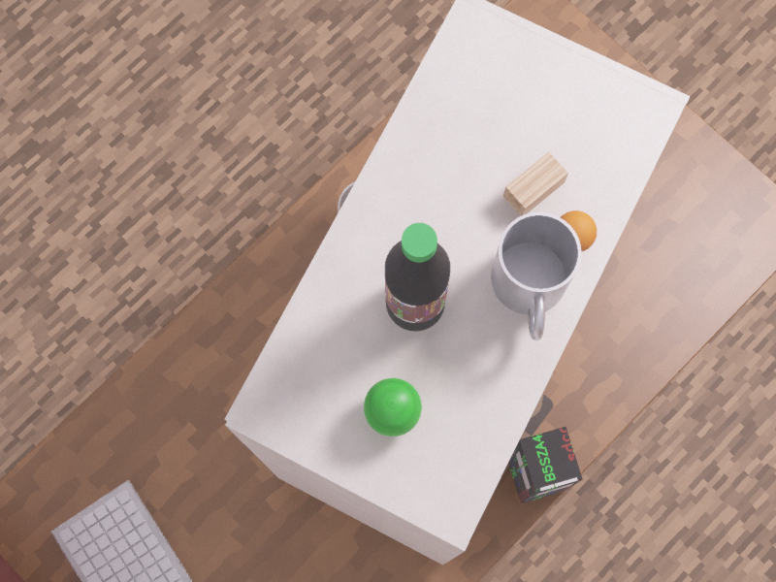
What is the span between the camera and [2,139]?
2.72 m

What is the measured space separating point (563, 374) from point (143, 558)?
0.66 meters

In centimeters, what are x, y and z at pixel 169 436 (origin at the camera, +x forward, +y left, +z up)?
(183.4, 31.9, -21.3)

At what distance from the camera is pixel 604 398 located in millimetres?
1844

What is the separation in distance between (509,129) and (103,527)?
87.5 centimetres

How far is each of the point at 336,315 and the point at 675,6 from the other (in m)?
1.79

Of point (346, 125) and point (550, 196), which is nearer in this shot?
point (550, 196)

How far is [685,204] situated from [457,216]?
72.9cm

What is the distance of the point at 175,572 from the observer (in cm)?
177.2

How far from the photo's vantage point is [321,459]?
4.054 ft

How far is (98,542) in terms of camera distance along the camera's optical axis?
1.78m

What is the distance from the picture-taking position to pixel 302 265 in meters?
1.89

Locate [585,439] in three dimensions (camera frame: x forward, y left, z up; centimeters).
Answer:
(182.9, -28.7, -21.7)

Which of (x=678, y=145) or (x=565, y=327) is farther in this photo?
(x=678, y=145)

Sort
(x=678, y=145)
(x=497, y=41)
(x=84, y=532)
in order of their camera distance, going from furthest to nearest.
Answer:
1. (x=678, y=145)
2. (x=84, y=532)
3. (x=497, y=41)

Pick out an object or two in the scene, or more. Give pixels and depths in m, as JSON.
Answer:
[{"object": "ball", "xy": [392, 406], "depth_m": 1.191}, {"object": "block", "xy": [535, 184], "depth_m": 1.268}]

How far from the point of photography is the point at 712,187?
6.294 ft

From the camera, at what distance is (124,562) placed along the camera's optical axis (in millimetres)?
1779
